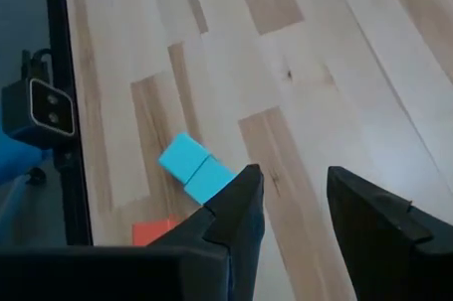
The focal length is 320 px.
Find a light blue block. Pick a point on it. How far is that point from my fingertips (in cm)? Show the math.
Where the fingertips would meet: at (300, 178), depth ≈ 10.9 cm
Light blue block: at (183, 156), depth ≈ 24.0 cm
Forward = object depth - fingertip depth = 24.0 - 10.9 = 13.1 cm
Right of the fingertips ≈ -7.4 cm
Down from the fingertips ≈ 0.6 cm
Distance = √(forward² + right² + down²) = √(13.1² + (-7.4)² + 0.6²) = 15.1 cm
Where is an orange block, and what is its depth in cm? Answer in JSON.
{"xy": [148, 231], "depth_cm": 22.4}
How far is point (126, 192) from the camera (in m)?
0.271
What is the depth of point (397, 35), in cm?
28.8
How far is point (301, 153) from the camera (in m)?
0.262
